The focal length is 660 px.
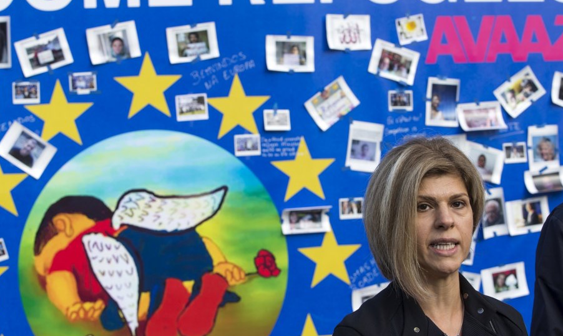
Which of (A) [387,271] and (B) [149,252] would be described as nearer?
(A) [387,271]

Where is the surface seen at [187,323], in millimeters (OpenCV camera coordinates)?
(-332, 551, 2322)

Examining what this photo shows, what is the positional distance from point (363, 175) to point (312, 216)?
247mm

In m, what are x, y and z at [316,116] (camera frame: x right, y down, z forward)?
(0.13, -0.19, 2.42)

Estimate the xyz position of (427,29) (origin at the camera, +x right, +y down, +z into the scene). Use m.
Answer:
(0.55, -0.53, 2.50)

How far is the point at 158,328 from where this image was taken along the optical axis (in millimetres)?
2305

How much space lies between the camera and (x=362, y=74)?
246cm

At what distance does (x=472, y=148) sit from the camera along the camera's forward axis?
8.31ft

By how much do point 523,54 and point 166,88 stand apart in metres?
1.38

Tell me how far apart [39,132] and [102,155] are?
24 cm

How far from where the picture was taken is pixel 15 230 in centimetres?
228

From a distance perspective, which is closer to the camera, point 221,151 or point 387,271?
point 387,271

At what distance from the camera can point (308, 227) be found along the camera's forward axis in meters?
2.40

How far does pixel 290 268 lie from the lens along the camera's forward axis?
238cm

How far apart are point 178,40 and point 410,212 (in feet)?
4.15

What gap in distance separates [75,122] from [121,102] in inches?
7.0

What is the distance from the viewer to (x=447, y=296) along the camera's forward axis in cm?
150

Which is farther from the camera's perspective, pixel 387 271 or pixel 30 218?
pixel 30 218

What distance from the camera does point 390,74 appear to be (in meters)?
2.46

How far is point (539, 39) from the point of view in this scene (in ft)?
8.40

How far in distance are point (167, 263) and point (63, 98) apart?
2.27 feet
